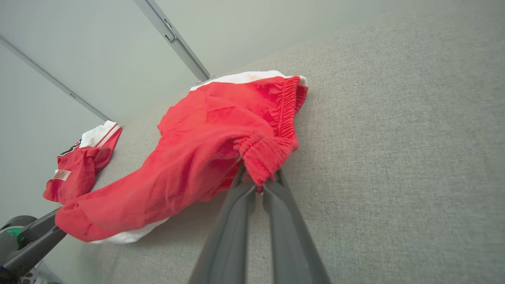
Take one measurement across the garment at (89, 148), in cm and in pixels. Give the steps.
True size: about 23.5 cm
Endpoints: (54, 201), (109, 120)
Size in the image = sqrt((109 - 54)^2 + (201 - 120)^2) = 98 px
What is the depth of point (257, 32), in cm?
61.2
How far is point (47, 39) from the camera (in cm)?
81.2
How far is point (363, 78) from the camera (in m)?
0.202
